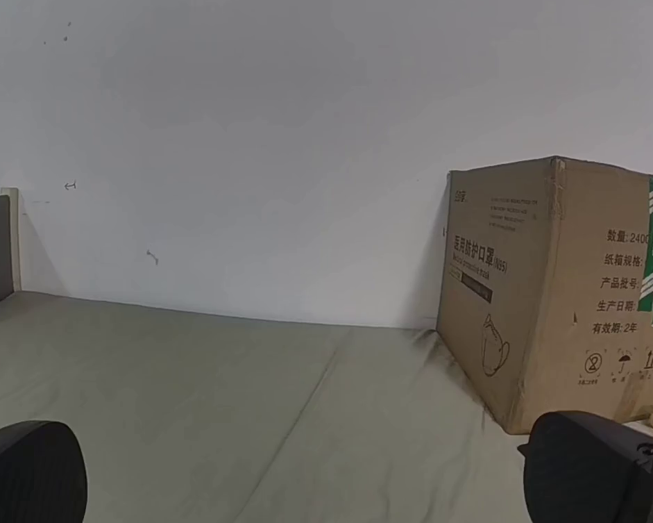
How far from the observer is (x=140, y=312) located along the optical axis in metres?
1.141

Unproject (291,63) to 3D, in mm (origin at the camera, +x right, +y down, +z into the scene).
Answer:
(-100, -603, 1102)

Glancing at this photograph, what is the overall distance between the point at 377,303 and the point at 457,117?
0.631m

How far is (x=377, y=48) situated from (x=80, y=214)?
1131 mm

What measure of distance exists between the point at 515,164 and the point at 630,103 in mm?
929

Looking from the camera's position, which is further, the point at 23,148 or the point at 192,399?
the point at 23,148

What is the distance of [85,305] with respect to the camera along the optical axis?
1128 millimetres

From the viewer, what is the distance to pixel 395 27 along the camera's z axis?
1.080 m

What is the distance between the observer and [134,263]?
3.957ft

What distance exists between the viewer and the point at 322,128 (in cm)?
113.9

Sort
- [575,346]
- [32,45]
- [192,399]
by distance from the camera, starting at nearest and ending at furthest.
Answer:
[575,346]
[192,399]
[32,45]

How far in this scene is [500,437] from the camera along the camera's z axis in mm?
626

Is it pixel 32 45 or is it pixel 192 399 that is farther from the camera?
pixel 32 45

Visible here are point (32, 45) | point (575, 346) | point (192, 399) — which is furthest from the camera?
point (32, 45)

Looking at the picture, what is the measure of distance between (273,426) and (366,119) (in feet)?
2.914

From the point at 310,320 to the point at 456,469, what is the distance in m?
0.754

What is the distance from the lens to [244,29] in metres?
1.080

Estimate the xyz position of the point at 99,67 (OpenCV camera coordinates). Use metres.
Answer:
(-0.773, -0.660, 1.091)

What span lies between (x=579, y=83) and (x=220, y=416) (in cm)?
144.9

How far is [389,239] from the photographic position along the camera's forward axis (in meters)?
1.197

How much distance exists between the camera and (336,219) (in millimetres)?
1187

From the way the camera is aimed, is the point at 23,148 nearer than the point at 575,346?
No

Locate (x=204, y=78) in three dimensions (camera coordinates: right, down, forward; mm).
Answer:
(-379, -572, 1107)
